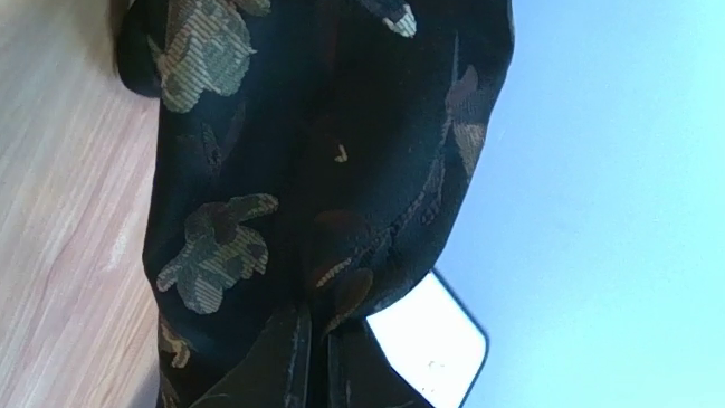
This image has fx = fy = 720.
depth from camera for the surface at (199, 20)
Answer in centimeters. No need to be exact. 13 cm
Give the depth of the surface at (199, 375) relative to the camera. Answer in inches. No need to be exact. 6 in
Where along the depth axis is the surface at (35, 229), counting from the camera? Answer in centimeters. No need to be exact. 20 cm
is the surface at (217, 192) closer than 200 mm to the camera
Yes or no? Yes
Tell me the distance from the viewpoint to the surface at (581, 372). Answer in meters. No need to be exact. 0.72 m
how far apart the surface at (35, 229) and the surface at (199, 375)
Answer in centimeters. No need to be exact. 8 cm
